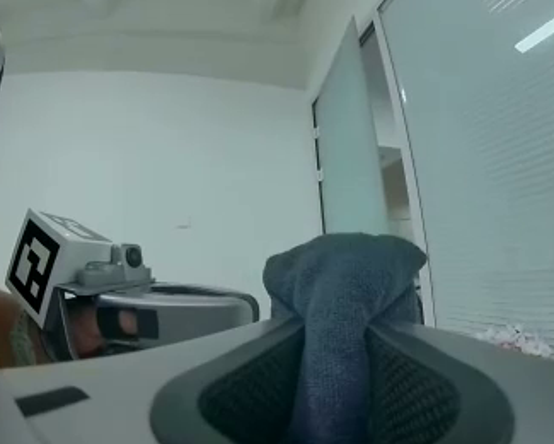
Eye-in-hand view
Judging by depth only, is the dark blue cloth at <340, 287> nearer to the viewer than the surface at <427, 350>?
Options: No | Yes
No
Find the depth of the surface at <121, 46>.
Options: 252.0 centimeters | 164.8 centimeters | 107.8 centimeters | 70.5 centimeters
164.8 centimeters
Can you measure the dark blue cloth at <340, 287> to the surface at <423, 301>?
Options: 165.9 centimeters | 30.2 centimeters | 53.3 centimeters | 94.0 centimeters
94.0 centimeters
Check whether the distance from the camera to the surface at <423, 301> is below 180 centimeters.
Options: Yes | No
Yes
